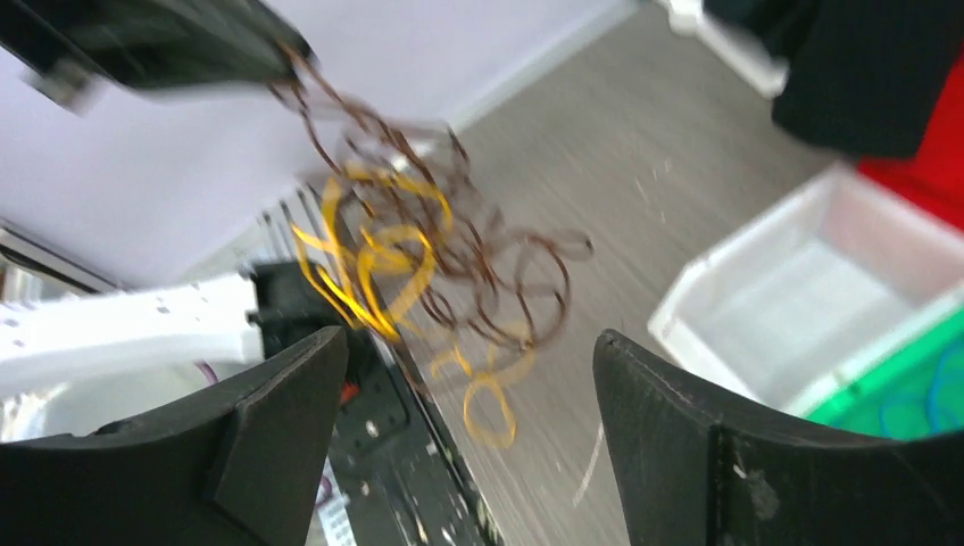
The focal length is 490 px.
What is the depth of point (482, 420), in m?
0.45
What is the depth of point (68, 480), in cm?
4.9
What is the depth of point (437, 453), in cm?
44.5
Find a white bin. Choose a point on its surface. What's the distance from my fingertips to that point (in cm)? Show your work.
Where the fingertips would meet: pixel (466, 339), depth ≈ 14.9 cm
White bin: pixel (831, 281), depth ≈ 39.8 cm
Forward = object depth - fingertip depth = 39.8 - 14.9 = 24.9 cm
Right of the fingertips ≈ 29.4 cm
Down from the fingertips ≈ -1.6 cm
Straight-line distance = √(forward² + right² + down²) = √(24.9² + 29.4² + (-1.6)²) = 38.6 cm
